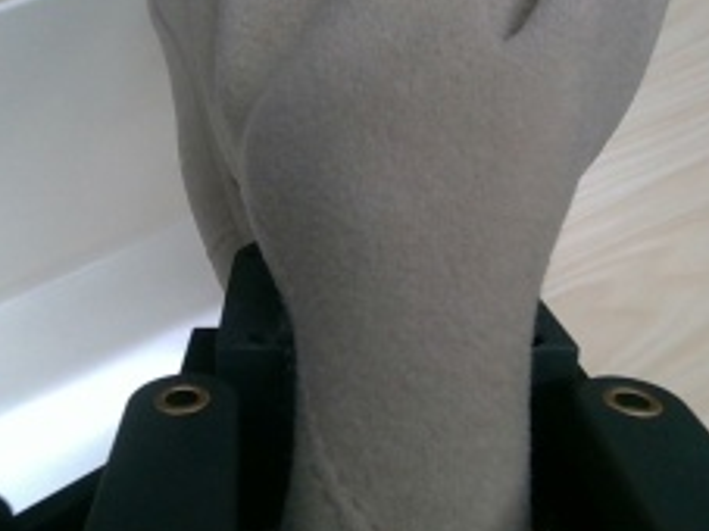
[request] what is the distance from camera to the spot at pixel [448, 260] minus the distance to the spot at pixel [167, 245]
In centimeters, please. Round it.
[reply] -24 centimeters
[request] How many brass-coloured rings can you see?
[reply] Two.
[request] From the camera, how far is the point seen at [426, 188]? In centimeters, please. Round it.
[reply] 8 centimeters
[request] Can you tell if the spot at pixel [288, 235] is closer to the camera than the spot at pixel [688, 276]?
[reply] yes
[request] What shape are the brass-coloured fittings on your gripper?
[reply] They are round rings with a hole in the middle.
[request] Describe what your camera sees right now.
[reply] A piece of soft greyish-beige fabric fills the middle of the view between dark gripper parts, with a pale wood-grain surface on the right and a white area on the left.
